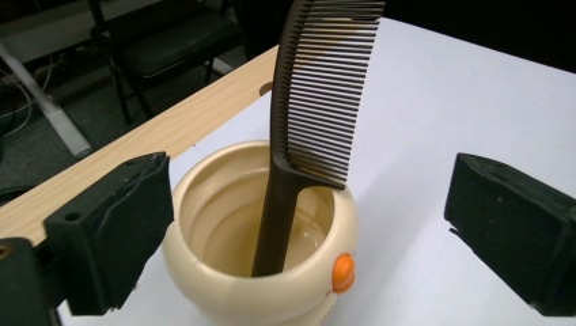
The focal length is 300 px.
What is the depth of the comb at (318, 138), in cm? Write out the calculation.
Real span ≈ 4.1 cm
Edge pixels: (270, 128), (351, 145)
Span in the image = sqrt((351 - 270)^2 + (145 - 128)^2) = 83 px
Depth = focal length * real span / span in the image = 300 * 4.1 / 83 = 14.8 cm
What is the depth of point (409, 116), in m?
0.335
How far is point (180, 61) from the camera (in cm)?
89.3
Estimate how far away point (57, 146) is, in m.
1.239
